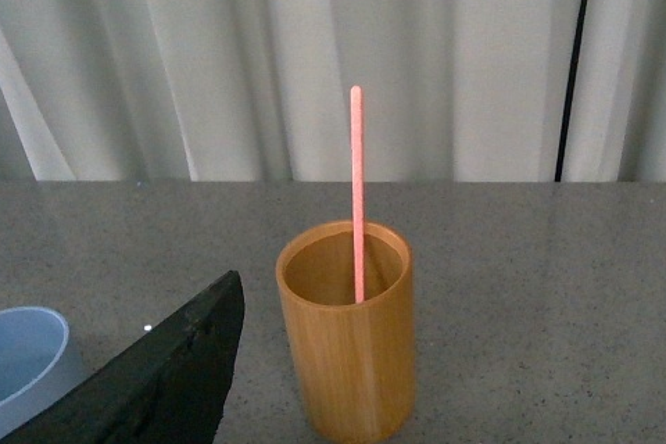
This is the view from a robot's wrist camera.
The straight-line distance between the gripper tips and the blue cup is thirty-six centimetres.
